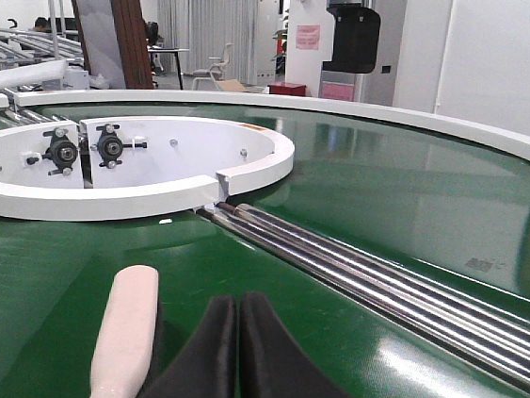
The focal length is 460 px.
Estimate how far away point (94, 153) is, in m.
1.10
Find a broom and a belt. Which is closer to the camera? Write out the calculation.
Broom: at (125, 339), depth: about 30.7 cm
Belt: at (27, 282), depth: about 48.2 cm
Compare the depths: 30.7 < 48.2
Answer: broom
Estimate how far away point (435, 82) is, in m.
3.37
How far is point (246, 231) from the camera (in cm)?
61.7
